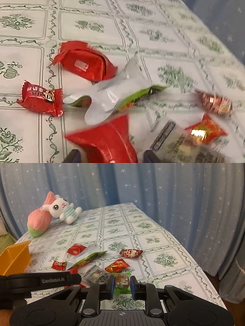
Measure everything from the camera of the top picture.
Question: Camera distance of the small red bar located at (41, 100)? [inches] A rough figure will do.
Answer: Roughly 7 in.

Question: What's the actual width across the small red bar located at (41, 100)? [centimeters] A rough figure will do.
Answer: Around 2 cm across.

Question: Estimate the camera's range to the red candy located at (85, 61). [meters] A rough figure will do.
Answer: About 0.23 m.

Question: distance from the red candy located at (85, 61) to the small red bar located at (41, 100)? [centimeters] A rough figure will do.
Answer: I'd say 7 cm.

